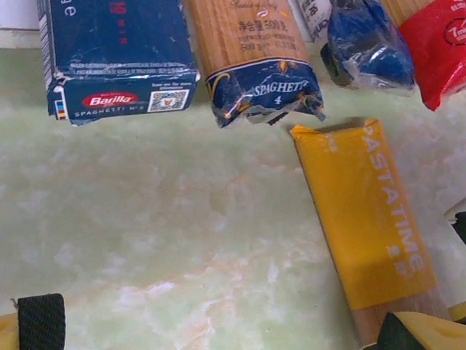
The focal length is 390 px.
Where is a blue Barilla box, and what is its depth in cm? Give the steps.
Position in the image: (114, 34)
Edge pixels: (41, 36), (185, 21)
Span in the image = √((185 − 41)² + (36 − 21)²) = 145 px
Actual span ≈ 7.3 cm
Distance from the camera = focal length × actual span ÷ span in the image = 390 × 7.3 ÷ 145 = 19.6 cm
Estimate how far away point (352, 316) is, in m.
0.293
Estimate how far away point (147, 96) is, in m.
0.200
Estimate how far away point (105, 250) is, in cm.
25.1
